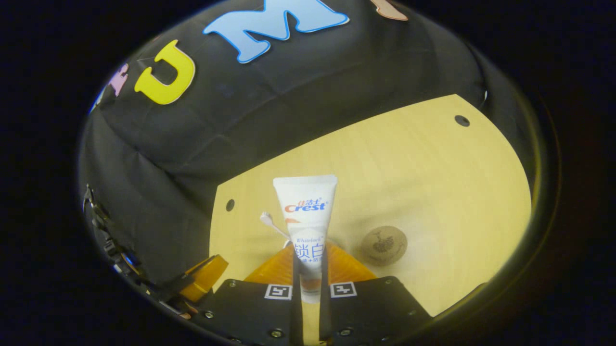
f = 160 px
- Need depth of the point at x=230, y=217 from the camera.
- Roughly 21.7 inches from the viewpoint.
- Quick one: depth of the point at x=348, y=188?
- Depth: 14.9 inches.
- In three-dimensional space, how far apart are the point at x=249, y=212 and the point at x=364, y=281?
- I get 19.0 inches.
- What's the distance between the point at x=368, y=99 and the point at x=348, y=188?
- Best guess: 14.2 inches.
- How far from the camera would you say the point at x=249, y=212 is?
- Looks like 19.7 inches.
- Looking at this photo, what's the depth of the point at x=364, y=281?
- The point at x=364, y=281 sits about 2.8 inches away.
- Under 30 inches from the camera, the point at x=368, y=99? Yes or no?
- Yes
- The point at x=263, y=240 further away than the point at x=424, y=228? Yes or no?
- Yes
